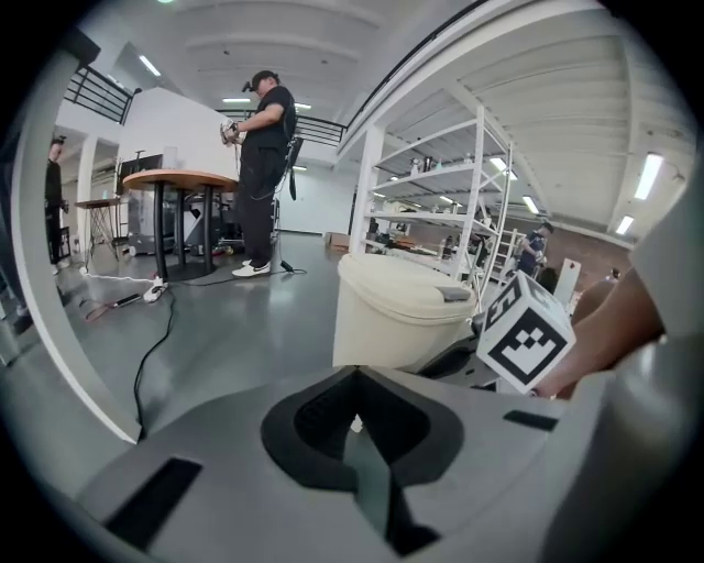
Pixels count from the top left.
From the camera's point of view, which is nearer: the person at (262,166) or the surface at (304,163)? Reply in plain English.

It looks like the person at (262,166) is nearer.

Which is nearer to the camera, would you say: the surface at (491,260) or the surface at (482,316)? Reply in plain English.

Should be the surface at (482,316).

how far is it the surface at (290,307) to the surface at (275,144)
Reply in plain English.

About 1078 millimetres apart.

